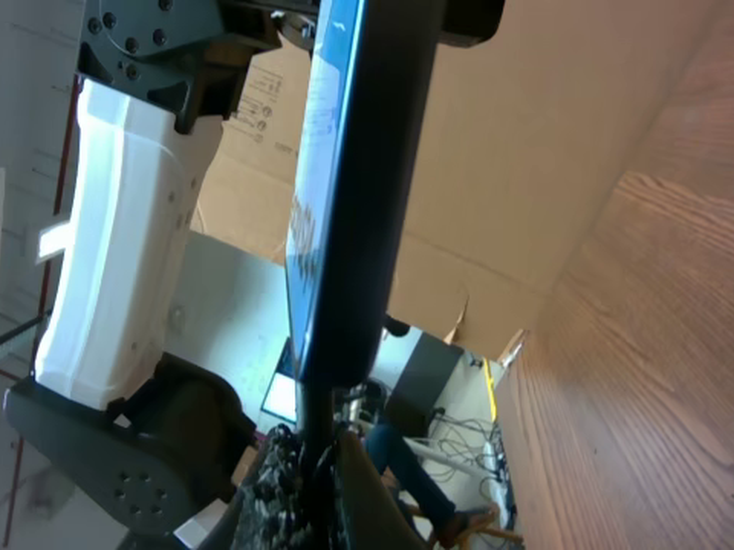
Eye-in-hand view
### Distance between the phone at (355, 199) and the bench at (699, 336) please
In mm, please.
Looks like 517 millimeters.

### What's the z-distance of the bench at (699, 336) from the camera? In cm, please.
46.6 centimeters.

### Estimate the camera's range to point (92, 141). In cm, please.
Roughly 23.8 centimeters.

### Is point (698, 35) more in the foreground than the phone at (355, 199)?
No.

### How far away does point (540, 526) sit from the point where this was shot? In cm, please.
58.0 centimeters from the camera.

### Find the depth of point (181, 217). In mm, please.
About 270 millimeters.

